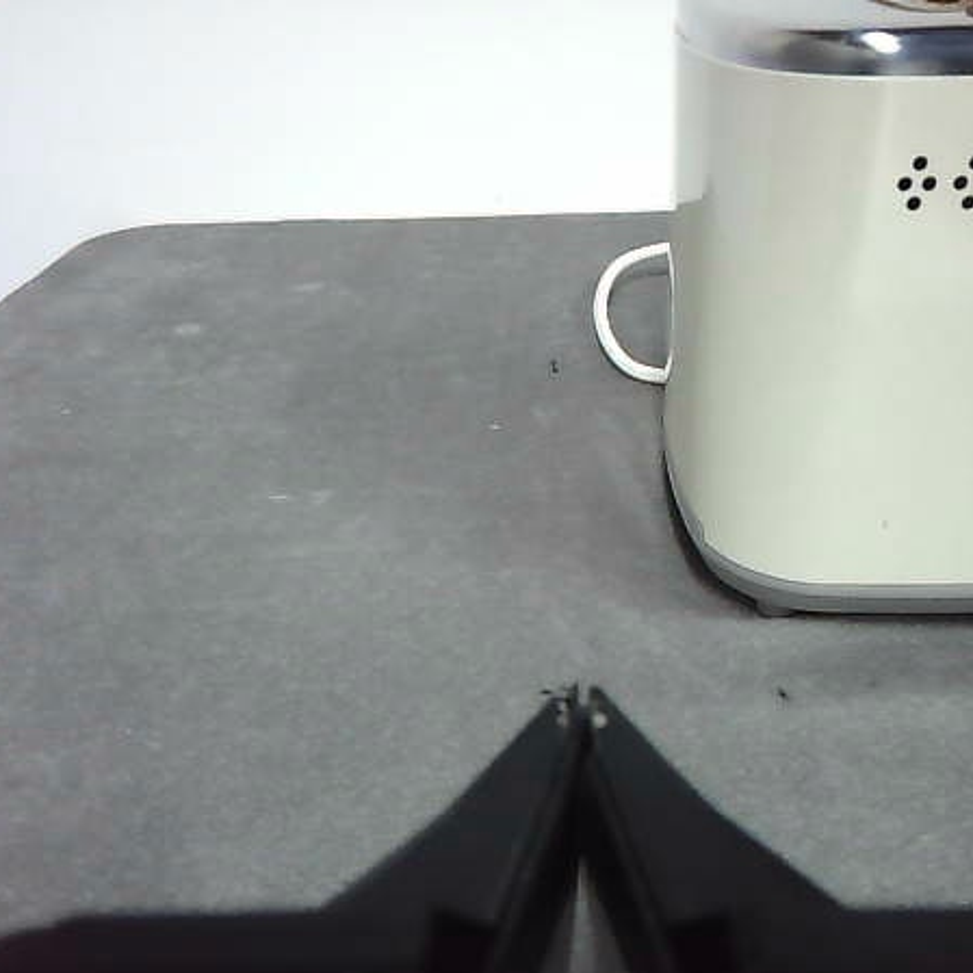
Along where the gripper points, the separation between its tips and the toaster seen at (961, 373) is 15.6cm.
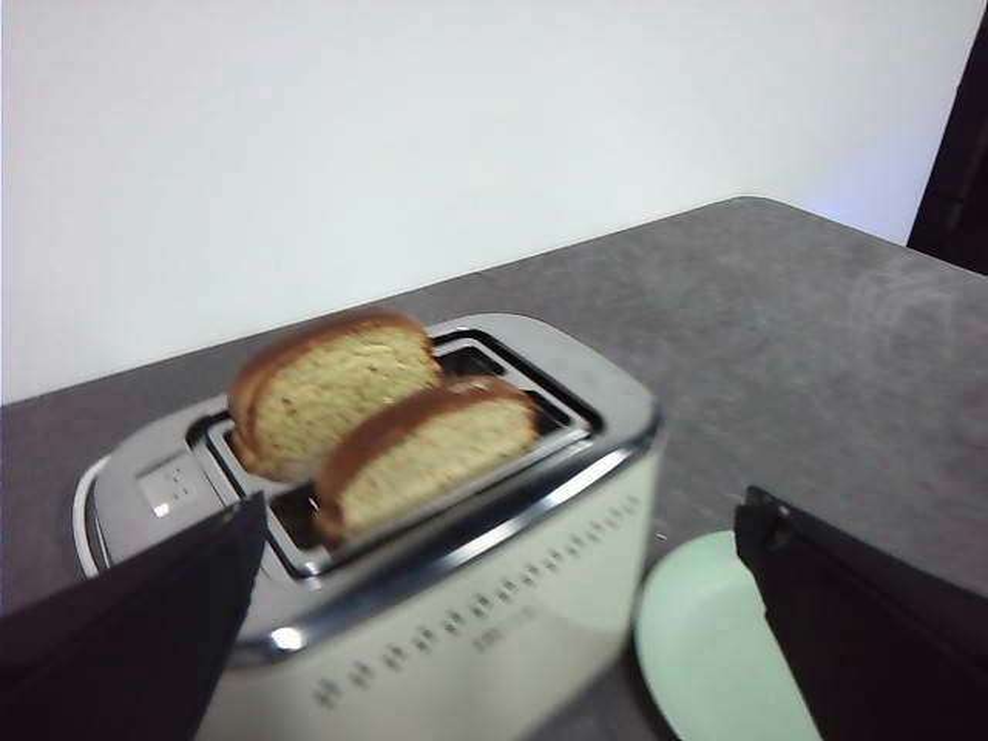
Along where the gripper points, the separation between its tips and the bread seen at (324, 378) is 20.2cm.
